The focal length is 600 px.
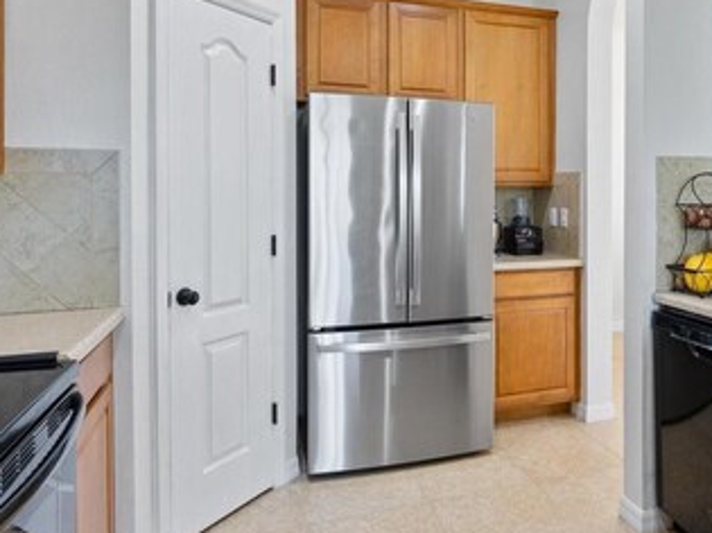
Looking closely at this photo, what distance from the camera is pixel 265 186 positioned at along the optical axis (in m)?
2.61

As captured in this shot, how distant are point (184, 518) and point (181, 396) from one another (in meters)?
0.44

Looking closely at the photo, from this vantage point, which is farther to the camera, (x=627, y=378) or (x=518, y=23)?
(x=518, y=23)

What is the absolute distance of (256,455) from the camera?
2729 millimetres

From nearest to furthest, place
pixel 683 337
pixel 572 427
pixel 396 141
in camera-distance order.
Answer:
1. pixel 683 337
2. pixel 396 141
3. pixel 572 427

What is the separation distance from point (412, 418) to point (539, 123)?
6.31ft

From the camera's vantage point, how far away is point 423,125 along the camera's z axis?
2.79 metres

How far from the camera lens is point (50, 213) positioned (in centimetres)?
213

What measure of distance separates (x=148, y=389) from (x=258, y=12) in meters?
1.51

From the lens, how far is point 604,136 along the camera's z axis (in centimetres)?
320

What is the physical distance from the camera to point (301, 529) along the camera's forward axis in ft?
8.23

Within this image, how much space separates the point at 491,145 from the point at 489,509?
1652mm

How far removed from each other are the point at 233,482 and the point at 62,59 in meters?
1.69

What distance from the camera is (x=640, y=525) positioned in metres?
2.23

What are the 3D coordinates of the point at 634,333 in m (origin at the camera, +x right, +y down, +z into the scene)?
(1.09, 0.26, 2.24)

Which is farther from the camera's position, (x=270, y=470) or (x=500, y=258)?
(x=500, y=258)

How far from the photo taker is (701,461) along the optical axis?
1942mm

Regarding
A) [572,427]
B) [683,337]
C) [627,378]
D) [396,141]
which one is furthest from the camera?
[572,427]

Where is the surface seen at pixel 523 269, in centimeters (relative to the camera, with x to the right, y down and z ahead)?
(93, 1, 321)

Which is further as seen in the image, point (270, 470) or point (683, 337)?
point (270, 470)

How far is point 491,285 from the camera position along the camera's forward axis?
9.84 ft

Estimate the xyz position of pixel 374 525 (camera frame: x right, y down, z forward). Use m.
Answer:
(0.10, 0.99, 2.50)

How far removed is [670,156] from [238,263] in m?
1.75
